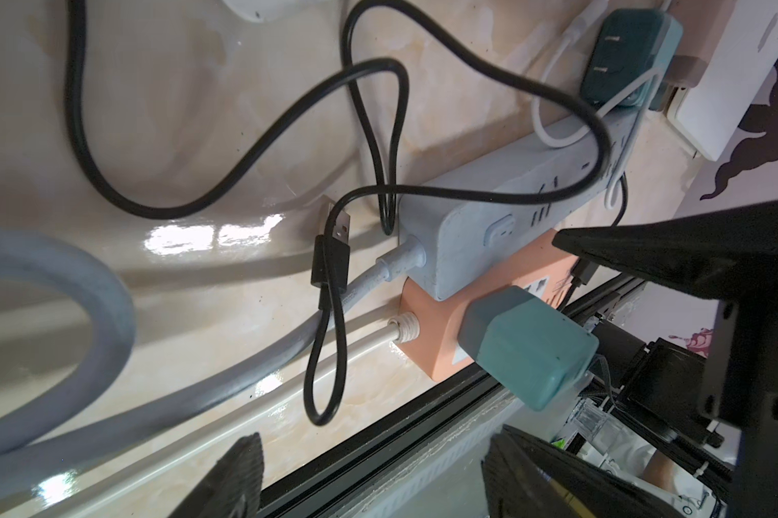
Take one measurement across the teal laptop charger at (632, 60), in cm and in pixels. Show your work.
True size: about 3.8 cm
Opposite edges: (595, 47), (663, 71)
Size in pixels = sqrt((663 - 595)^2 + (71 - 47)^2) = 72 px
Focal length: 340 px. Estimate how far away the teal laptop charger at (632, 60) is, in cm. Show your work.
Distance = focal length * true size / size in pixels = 340 * 3.8 / 72 = 17.9 cm
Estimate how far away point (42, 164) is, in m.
0.073
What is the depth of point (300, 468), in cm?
19.4
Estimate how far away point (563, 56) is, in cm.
17.1
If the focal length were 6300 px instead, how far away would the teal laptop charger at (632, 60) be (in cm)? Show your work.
Distance = focal length * true size / size in pixels = 6300 * 3.8 / 72 = 332.5 cm
